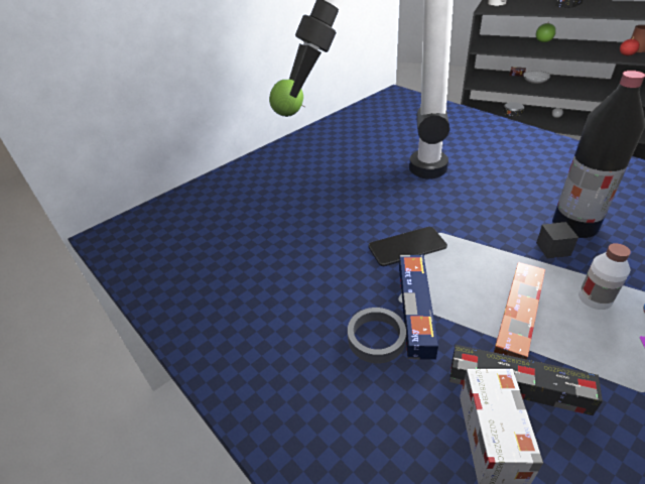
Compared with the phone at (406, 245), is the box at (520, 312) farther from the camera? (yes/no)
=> no
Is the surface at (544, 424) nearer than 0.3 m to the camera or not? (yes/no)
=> no
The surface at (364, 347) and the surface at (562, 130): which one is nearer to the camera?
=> surface at (364, 347)
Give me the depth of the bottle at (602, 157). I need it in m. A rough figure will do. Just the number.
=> 0.77
